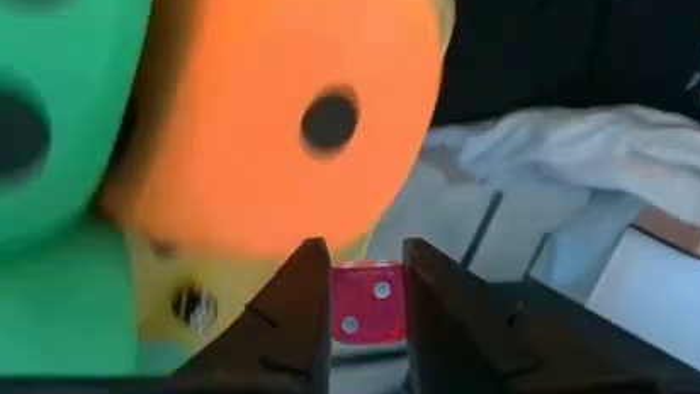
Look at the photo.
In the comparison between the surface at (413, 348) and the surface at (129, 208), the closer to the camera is the surface at (413, 348).
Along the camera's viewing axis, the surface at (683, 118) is 55.0 centimeters out.
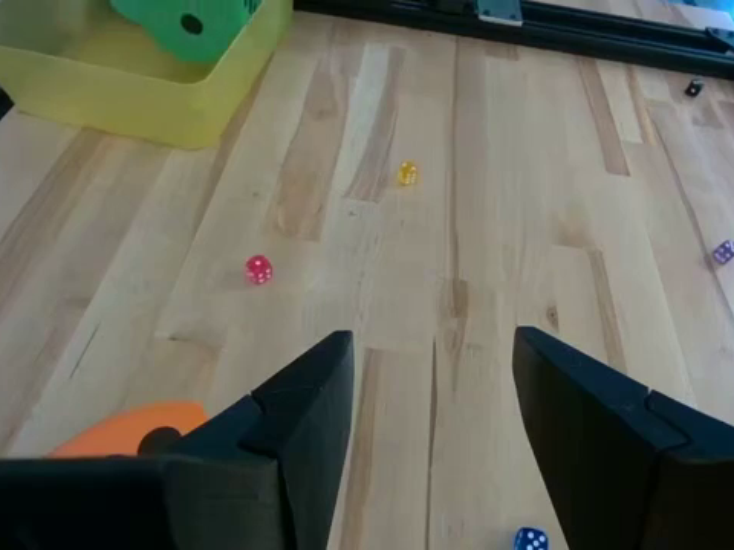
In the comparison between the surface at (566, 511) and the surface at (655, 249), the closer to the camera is the surface at (566, 511).
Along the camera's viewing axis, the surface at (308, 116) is 45.1 centimeters out.
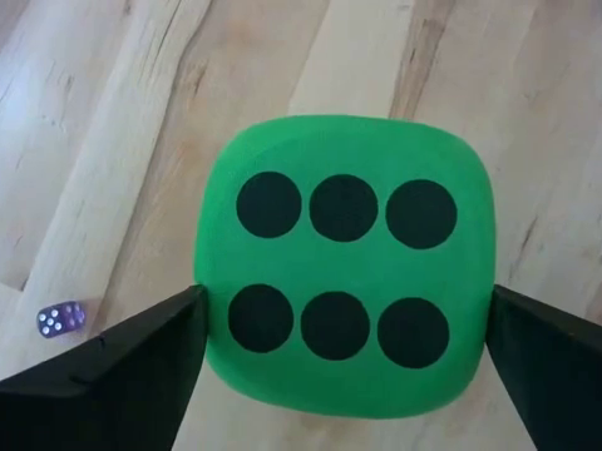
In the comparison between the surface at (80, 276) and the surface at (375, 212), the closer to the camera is the surface at (375, 212).
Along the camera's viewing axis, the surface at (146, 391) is 7.3 centimeters out.
